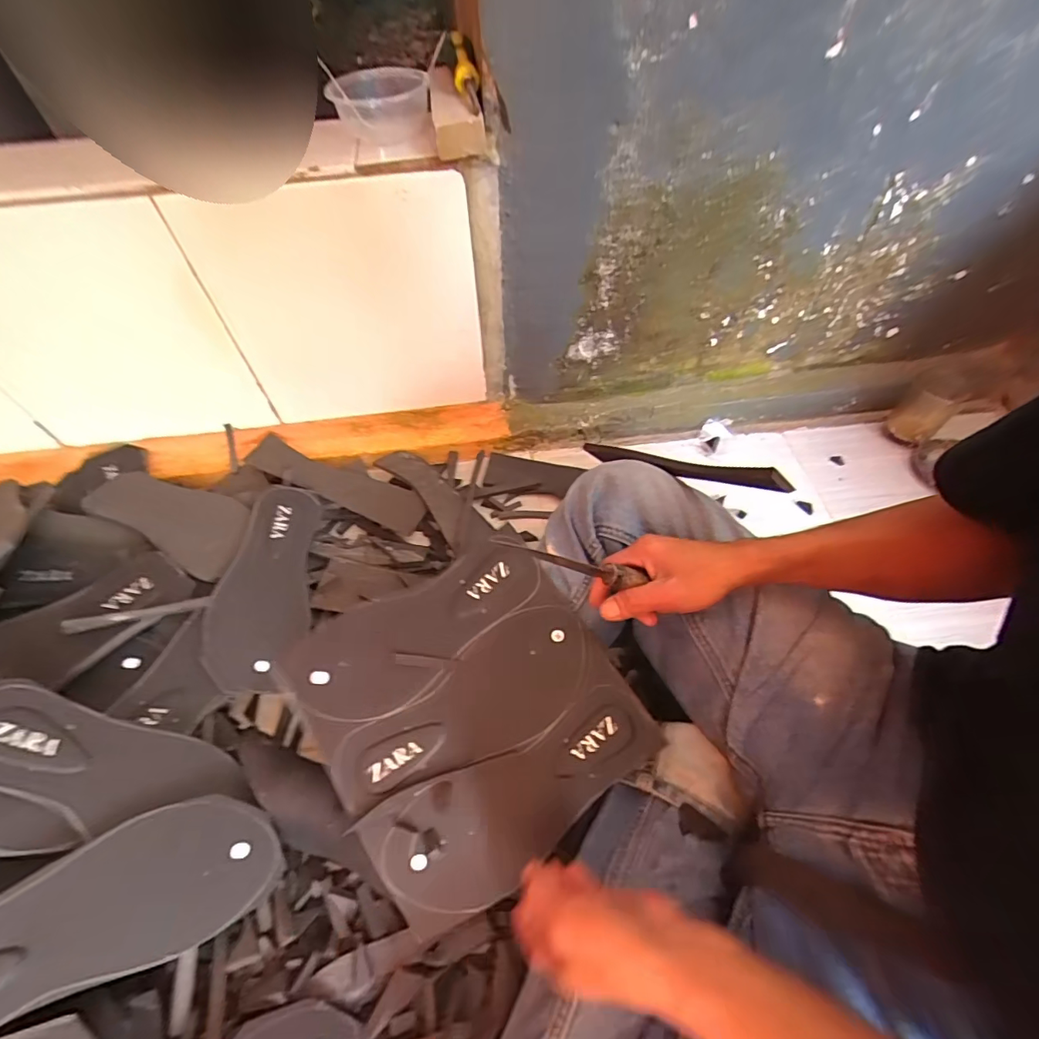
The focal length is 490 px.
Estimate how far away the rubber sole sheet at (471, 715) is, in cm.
44.4
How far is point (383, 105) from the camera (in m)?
0.496
